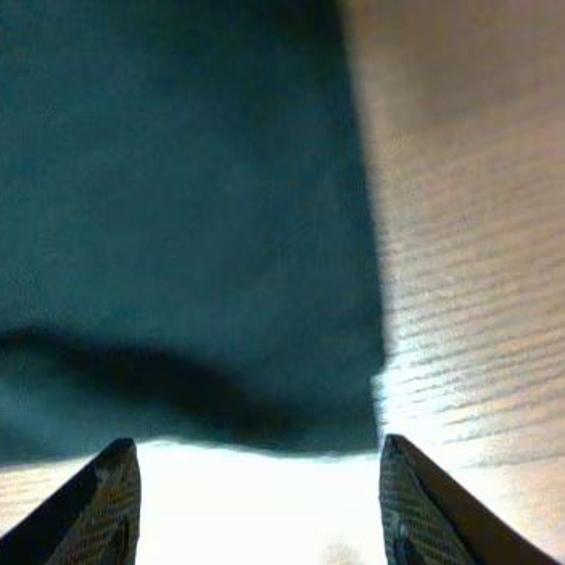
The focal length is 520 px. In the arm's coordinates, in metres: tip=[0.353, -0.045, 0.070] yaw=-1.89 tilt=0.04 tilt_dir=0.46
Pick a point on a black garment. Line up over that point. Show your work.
Black garment: pixel (63, 259)
Where the gripper would land: (265, 299)
Offset right in the picture ≈ -0.064 m
Offset up in the picture ≈ 0.012 m
Picture right, in the arm's axes = (cos(yaw), sin(yaw)) = (cos(-1.89), sin(-1.89)) = (-0.314, -0.949)
Picture up, in the arm's axes = (-sin(yaw), cos(yaw)) = (0.949, -0.314)
Move = offset right * picture right + offset up * picture up = -0.064 * (-0.314, -0.949) + 0.012 * (0.949, -0.314) = (0.031, 0.057) m
New position = tip + move = (0.353, -0.045) + (0.031, 0.057) = (0.384, 0.012) m
Length of the move = sqrt(0.031^2 + 0.057^2) = 0.065 m
Lined up already (within 0.02 m)? 0.065 >= 0.02, so no
